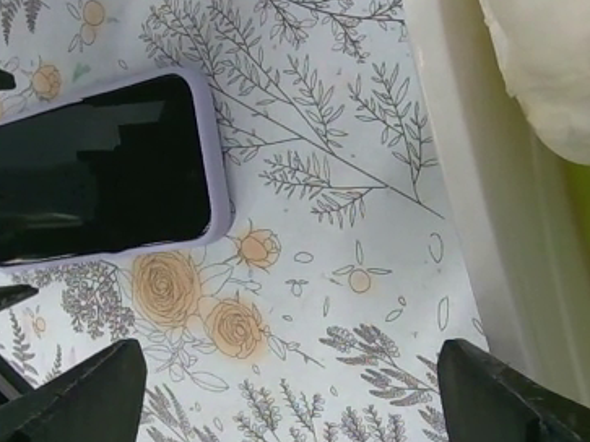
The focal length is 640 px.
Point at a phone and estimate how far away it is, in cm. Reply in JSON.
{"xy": [109, 171], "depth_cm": 28.5}
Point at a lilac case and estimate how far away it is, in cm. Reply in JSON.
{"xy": [199, 88], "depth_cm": 26.2}
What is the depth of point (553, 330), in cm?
15.9
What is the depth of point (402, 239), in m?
0.240
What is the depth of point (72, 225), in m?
0.301
